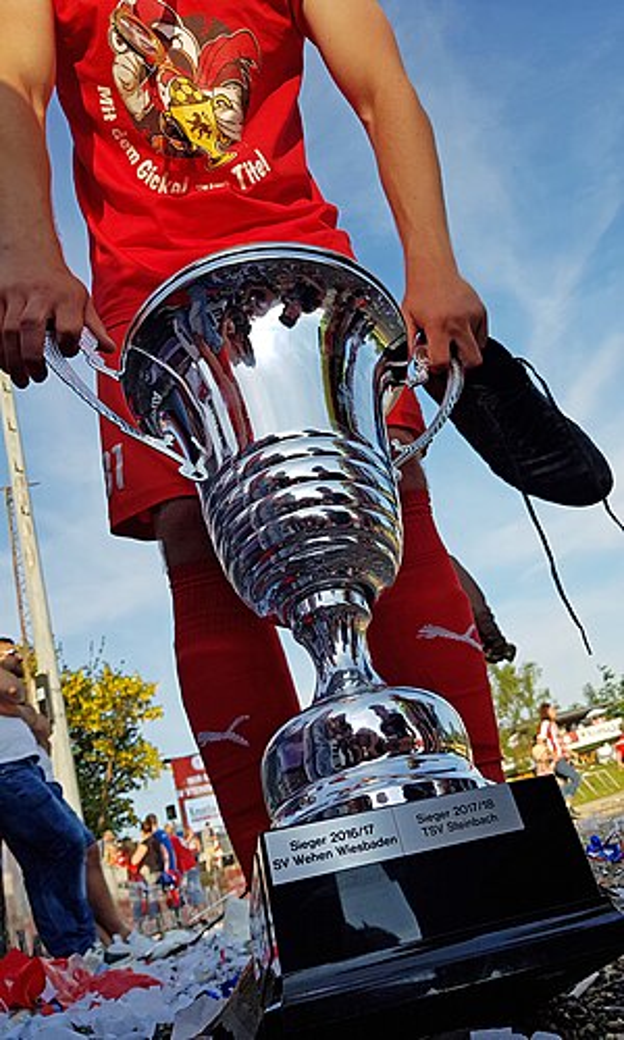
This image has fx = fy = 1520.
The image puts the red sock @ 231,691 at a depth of 1.6 meters.
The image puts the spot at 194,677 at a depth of 1.6 meters.
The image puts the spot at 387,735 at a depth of 1.3 meters.
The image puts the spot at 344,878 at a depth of 1.2 meters.
